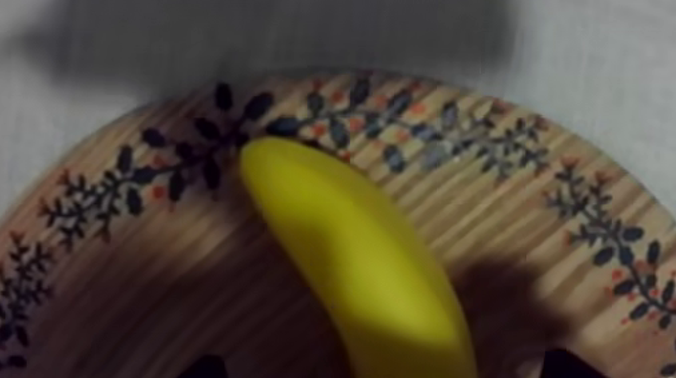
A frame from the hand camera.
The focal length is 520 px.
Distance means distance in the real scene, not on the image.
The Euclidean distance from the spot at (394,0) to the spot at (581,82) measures 7.1 cm.
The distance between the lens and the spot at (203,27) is 16.4 cm.
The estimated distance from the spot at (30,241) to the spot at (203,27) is 10.0 cm.
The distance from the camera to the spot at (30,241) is 16.5 cm.
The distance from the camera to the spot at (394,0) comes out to 16.2 cm.
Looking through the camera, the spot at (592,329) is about 16.7 cm away.
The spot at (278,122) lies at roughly 16.1 cm from the camera.
